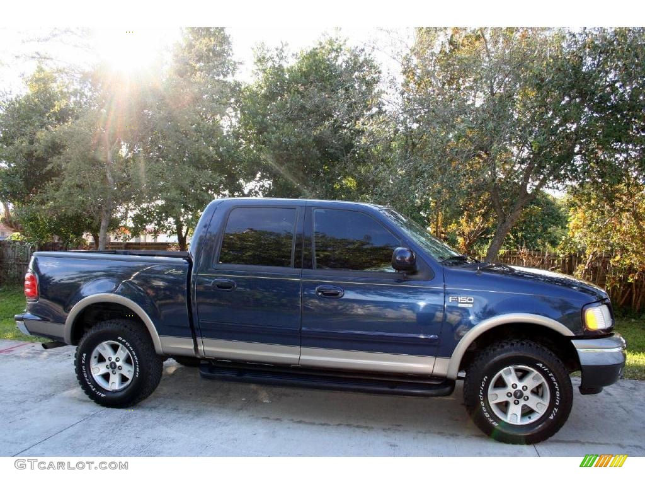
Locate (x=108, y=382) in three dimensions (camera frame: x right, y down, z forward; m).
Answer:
(-2.07, 1.36, 4.65)

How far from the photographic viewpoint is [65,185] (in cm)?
1061

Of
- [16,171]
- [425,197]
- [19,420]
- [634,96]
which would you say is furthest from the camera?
[16,171]

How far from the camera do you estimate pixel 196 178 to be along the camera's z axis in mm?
12188

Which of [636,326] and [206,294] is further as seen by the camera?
[636,326]

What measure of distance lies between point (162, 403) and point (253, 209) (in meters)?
2.16

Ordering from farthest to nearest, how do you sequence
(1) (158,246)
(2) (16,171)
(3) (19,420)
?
(1) (158,246), (2) (16,171), (3) (19,420)

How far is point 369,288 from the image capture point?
4.11m

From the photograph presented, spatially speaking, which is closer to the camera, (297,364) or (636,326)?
(297,364)

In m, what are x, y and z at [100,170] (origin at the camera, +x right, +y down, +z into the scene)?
(-4.98, -1.60, 10.75)

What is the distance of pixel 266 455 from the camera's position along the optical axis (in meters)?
3.68

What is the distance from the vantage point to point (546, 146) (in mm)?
7578

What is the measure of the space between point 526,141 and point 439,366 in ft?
16.7

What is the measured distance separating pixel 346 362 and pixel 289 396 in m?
1.26

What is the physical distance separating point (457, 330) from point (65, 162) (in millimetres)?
9850

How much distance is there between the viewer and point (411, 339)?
401 centimetres

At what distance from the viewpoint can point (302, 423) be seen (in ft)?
14.3

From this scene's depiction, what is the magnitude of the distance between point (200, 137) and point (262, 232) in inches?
320

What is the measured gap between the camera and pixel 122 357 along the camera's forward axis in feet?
15.1

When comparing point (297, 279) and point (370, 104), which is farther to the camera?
point (370, 104)

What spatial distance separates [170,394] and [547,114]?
273 inches

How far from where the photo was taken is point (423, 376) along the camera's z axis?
13.7 feet

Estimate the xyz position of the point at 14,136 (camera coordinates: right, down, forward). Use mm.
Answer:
(-7983, -2737, 12445)
